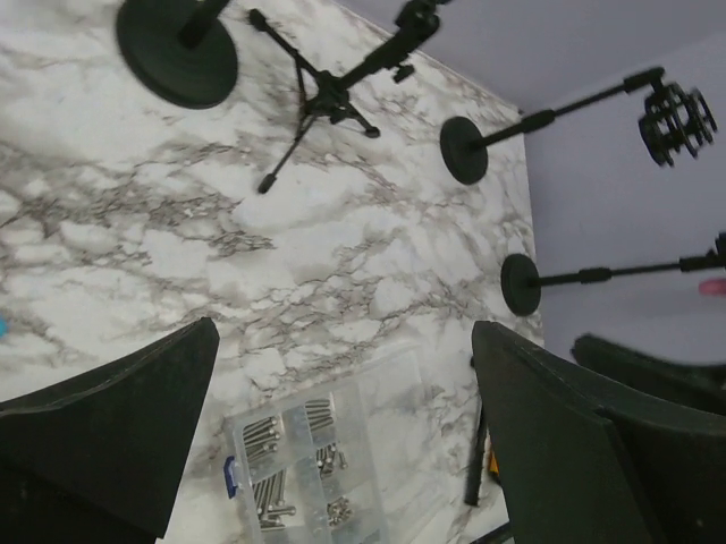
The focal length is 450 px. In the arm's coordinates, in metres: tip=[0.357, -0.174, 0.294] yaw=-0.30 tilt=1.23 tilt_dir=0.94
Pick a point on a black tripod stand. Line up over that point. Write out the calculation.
Black tripod stand: at (416, 22)
Where the gripper would land: (124, 361)
Error right in the image ≈ 0.135 m
Error up in the image ≈ 0.264 m
Image right, in the arm's axes = (cos(yaw), sin(yaw)) = (cos(-0.30), sin(-0.30)) = (0.955, -0.296)
Image up, in the arm's axes = (-sin(yaw), cos(yaw)) = (0.296, 0.955)
Move = error right · image right + error up · image up = 0.135 · (0.955, -0.296) + 0.264 · (0.296, 0.955) = (0.207, 0.212) m
New position = tip + move = (0.357, -0.174) + (0.207, 0.212) = (0.564, 0.038) m
Distance to move = √(0.207² + 0.212²) = 0.296 m
Lined up to begin with (within 0.02 m)? 0.296 ≥ 0.02, so no
